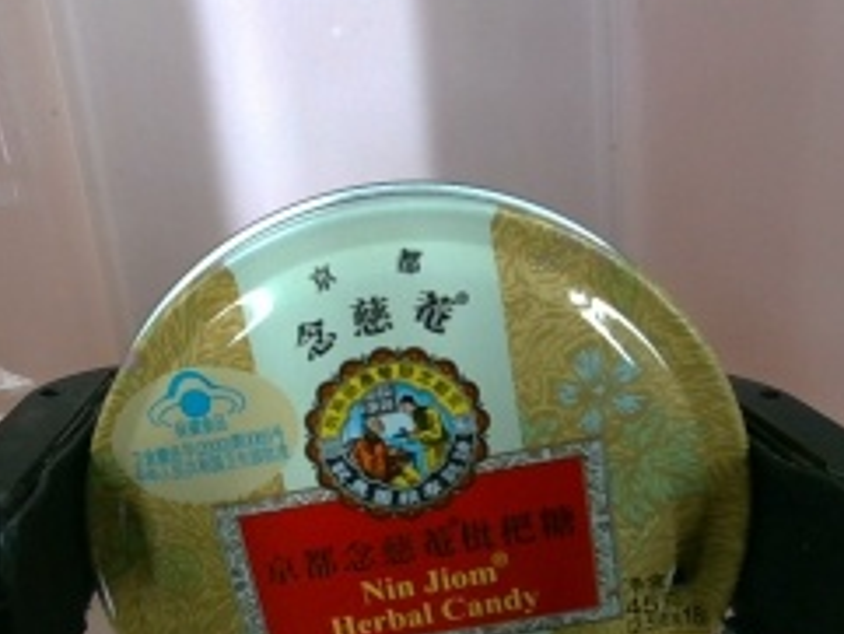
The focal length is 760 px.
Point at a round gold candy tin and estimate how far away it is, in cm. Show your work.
Pixel: (418, 492)
Endpoints: (92, 481), (744, 481)
Span in pixels = 744 - 92 = 652 px
Physical span ≈ 6.2 cm
Depth = focal length × physical span / span in pixels = 760 × 6.2 / 652 = 7.2 cm
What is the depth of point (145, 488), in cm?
7.2
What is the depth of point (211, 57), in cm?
19.5
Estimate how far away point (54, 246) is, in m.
0.206
